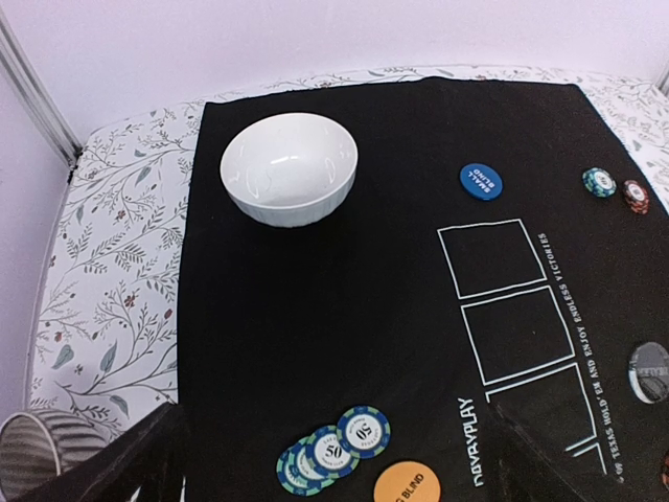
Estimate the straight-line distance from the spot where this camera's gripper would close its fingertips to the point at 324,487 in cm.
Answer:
17.4

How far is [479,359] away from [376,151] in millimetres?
240

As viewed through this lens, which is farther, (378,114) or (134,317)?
(378,114)

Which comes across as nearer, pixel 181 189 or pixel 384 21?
pixel 181 189

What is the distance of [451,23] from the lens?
0.421 meters

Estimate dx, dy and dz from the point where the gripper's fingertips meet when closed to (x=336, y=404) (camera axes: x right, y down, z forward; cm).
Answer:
(0.3, 6.7, 15.7)

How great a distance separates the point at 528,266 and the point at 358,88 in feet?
1.022

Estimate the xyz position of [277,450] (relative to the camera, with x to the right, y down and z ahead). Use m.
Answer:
(-0.040, 0.151, 0.233)

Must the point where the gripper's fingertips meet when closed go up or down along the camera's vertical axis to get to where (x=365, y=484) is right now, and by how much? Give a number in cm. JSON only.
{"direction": "down", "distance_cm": 12.0}

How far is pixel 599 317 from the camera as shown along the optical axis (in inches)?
10.58

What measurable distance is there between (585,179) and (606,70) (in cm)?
37.8

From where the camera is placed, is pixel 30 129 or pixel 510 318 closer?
pixel 510 318

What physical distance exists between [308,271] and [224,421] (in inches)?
5.73

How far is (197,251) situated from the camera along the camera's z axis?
0.324 m

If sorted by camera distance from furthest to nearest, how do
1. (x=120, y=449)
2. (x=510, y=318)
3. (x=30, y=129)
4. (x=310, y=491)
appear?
(x=30, y=129)
(x=510, y=318)
(x=310, y=491)
(x=120, y=449)

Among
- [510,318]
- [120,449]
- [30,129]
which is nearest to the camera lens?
[120,449]

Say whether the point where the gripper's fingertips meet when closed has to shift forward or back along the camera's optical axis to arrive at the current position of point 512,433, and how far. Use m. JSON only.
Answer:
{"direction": "back", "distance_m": 0.022}

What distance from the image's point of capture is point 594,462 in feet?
0.665

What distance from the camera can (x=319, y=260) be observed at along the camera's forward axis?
31.4 centimetres

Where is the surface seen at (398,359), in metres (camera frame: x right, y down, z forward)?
(0.053, 0.088, 0.266)

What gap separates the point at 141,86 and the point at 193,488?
48.9 cm

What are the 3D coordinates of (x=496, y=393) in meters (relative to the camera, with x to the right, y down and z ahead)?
(0.131, 0.116, 0.245)

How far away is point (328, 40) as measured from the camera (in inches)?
16.78

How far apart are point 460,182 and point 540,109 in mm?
221

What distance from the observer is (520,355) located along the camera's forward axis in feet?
0.853

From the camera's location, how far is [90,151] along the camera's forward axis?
0.423 meters

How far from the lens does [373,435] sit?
0.768ft
